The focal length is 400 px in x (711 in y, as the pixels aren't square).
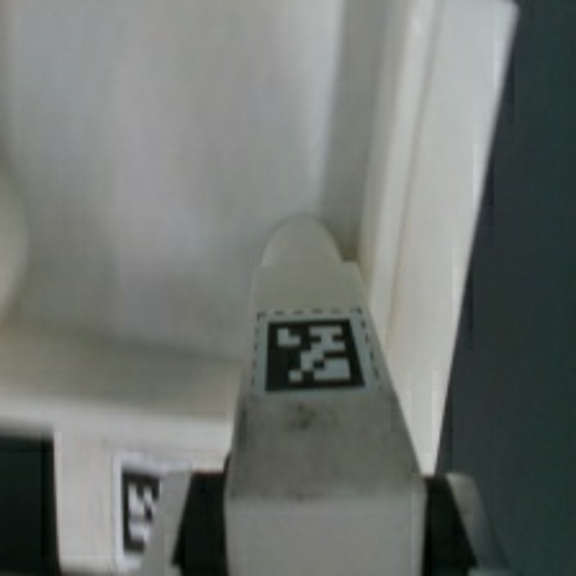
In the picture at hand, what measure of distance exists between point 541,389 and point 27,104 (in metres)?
0.208

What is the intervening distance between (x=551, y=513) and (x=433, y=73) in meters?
0.141

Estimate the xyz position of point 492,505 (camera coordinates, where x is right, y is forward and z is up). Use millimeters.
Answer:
(90, 183, -56)

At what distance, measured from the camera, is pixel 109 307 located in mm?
156

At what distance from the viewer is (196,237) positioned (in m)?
0.152

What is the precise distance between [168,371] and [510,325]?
136mm

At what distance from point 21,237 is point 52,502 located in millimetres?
68

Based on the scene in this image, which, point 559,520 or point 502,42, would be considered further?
point 559,520

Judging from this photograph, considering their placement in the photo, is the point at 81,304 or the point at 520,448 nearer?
the point at 81,304

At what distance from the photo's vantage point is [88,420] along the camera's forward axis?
14.1cm

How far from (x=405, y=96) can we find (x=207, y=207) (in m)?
0.073

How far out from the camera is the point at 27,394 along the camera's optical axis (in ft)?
0.453

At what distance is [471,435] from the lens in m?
0.175

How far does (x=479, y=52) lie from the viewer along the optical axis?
114 millimetres

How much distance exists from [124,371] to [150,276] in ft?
0.071

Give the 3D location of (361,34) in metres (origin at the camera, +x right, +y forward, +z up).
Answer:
(0.024, 0.140, 0.048)

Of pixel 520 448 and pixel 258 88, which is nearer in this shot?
pixel 258 88

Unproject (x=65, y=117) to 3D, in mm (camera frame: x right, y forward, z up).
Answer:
(-78, 141, 32)

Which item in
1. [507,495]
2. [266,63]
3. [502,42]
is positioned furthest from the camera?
[507,495]

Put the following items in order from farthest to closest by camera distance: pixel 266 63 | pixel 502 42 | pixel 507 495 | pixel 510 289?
1. pixel 507 495
2. pixel 510 289
3. pixel 266 63
4. pixel 502 42

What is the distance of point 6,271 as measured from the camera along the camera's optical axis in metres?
0.143

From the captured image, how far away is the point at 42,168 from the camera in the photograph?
14.4cm

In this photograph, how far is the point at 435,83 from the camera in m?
0.116
